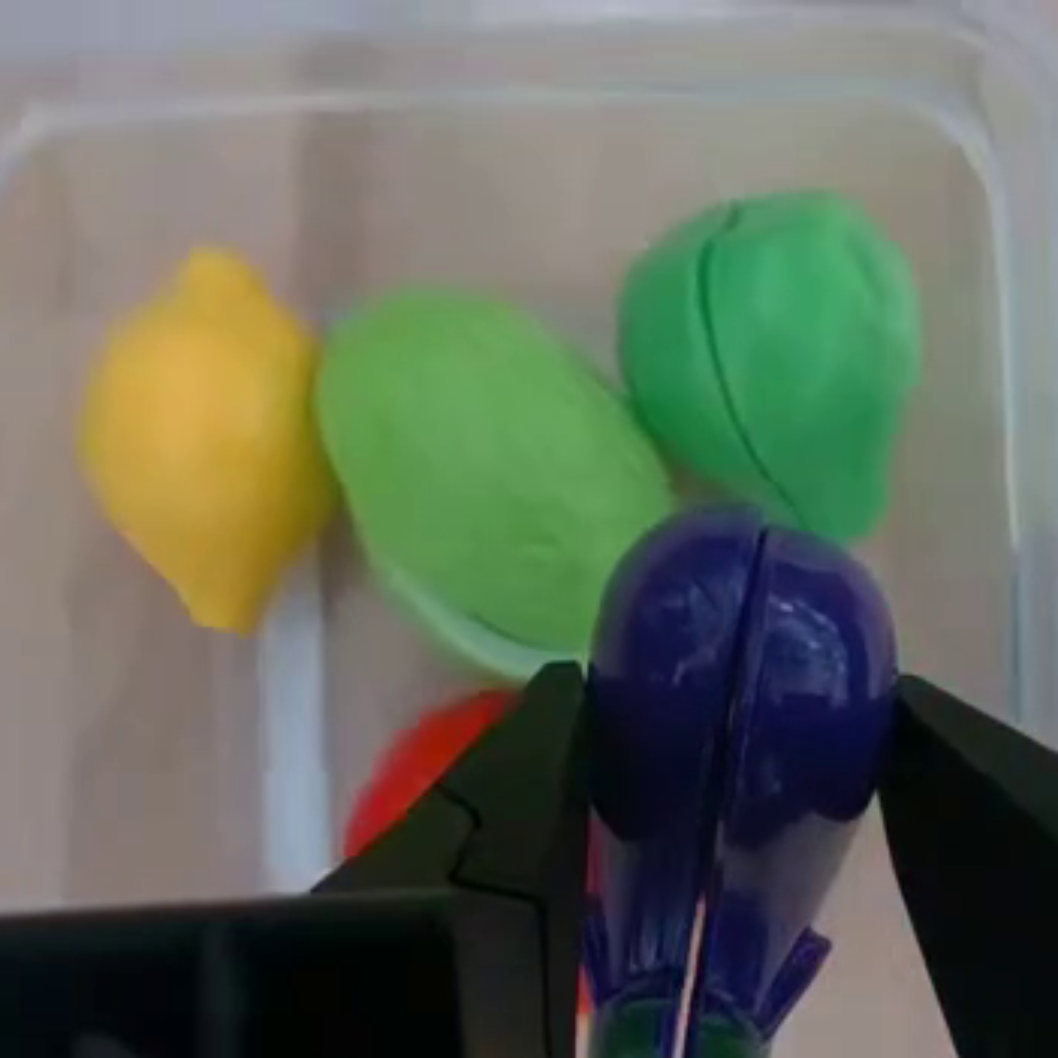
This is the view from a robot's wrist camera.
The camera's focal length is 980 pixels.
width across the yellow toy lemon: 4.2 cm
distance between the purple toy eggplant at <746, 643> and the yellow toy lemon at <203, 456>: 10.6 cm
